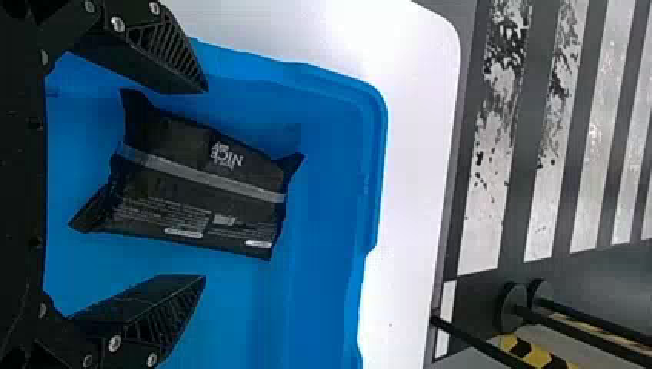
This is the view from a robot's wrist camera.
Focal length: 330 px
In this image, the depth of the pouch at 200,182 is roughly 21.5 cm.
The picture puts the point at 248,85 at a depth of 20.4 cm.
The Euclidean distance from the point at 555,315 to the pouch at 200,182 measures 291.9 cm.
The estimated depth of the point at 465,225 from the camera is 175.7 cm.
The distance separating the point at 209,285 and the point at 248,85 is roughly 15.6 cm.
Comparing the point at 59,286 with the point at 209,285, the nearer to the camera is the point at 59,286.
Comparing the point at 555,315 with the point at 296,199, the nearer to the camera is the point at 296,199.
